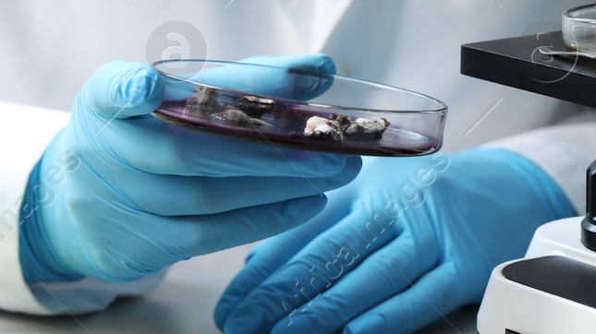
Whats the length of the dark sample in petri dish at (300, 109)
Tell me briefly.
=> around 8.6 cm
Find the distance between the dark sample in petri dish at (300, 109) and the camera. Tell me briefly.
=> Estimated at 66.6 cm.
